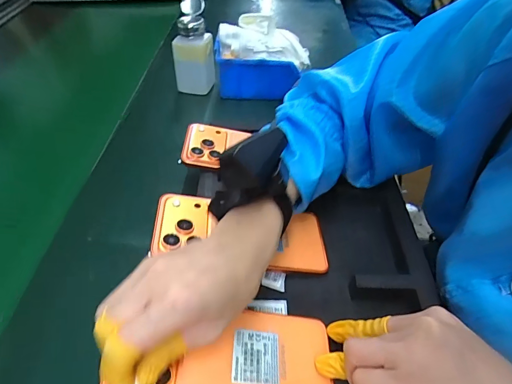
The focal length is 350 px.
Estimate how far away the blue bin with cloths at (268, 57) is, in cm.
55.5
